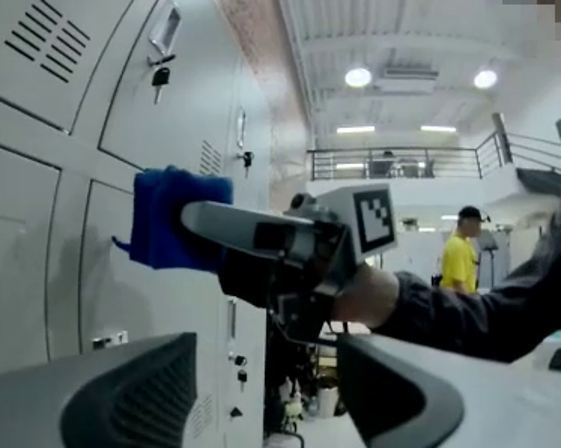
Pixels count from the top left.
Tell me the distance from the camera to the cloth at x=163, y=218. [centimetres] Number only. 14.3
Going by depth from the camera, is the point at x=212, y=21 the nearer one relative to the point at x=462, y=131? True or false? true
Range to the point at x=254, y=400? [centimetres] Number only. 53.7
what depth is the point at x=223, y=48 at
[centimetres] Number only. 40.6
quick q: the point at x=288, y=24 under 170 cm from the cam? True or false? false
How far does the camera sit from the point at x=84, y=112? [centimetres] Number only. 15.1
